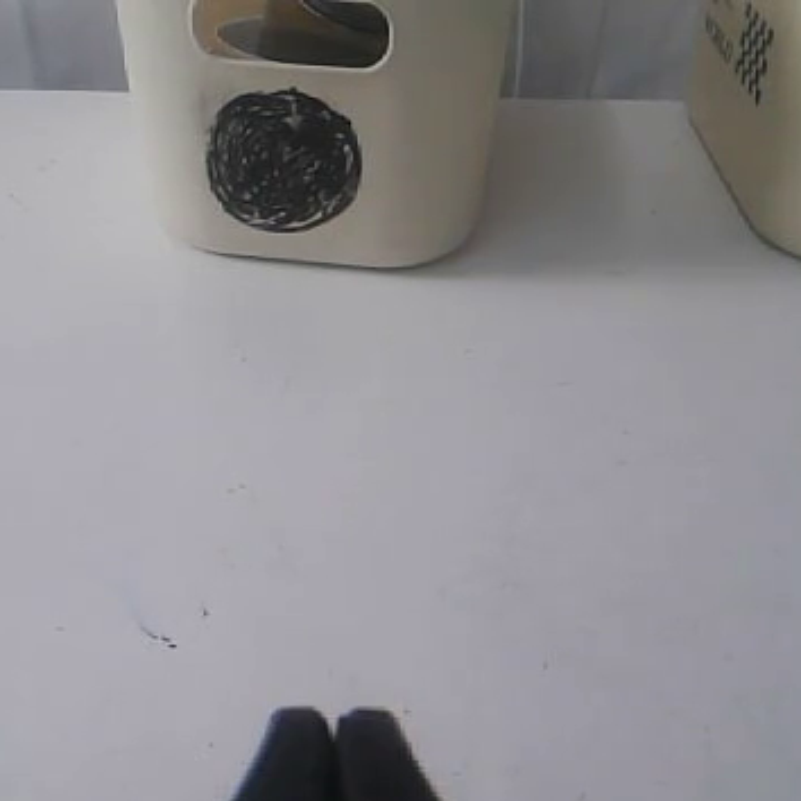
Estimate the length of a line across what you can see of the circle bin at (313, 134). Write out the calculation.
True size: about 14.8 cm
Edges: (143, 133), (489, 133)
Size in pixels = 489 - 143 = 346 px
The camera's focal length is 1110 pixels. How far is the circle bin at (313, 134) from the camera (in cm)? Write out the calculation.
Depth = focal length * true size / size in pixels = 1110 * 14.8 / 346 = 47.5 cm
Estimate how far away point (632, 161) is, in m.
0.610
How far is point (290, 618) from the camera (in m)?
0.335
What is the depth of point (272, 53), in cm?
45.1
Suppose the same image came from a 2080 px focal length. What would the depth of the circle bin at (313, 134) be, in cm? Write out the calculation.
Depth = focal length * true size / size in pixels = 2080 * 14.8 / 346 = 89.0 cm
